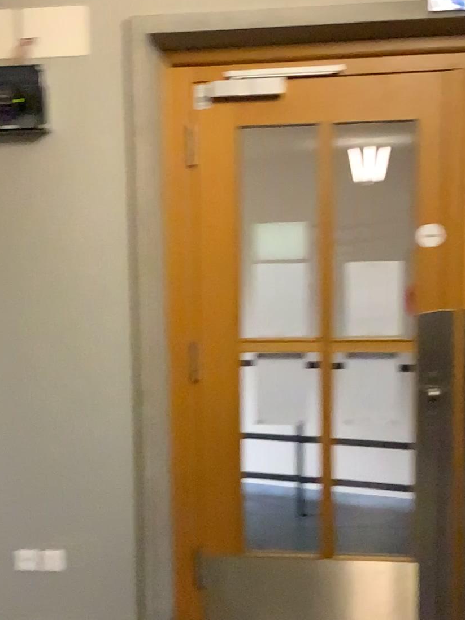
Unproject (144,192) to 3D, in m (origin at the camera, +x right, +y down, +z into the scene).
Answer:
(-0.34, -0.46, 3.53)

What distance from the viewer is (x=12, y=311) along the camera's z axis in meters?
3.57

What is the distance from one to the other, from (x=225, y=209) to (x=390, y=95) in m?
0.77

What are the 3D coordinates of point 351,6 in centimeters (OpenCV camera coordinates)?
(44, -111, 335)

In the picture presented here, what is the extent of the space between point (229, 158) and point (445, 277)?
38.1 inches

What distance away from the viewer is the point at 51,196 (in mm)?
3529

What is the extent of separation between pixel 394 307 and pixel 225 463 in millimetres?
931

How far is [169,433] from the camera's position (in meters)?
3.69

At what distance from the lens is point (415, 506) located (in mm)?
3629

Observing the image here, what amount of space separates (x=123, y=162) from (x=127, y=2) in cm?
60

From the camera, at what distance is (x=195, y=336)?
12.0 feet

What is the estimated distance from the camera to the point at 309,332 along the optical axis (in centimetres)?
365

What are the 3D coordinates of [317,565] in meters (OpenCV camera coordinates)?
(0.35, 1.04, 3.65)

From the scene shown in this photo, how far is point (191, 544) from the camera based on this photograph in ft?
12.2

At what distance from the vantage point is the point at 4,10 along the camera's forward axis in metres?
3.51

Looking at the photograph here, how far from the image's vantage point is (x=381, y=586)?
3.65 m
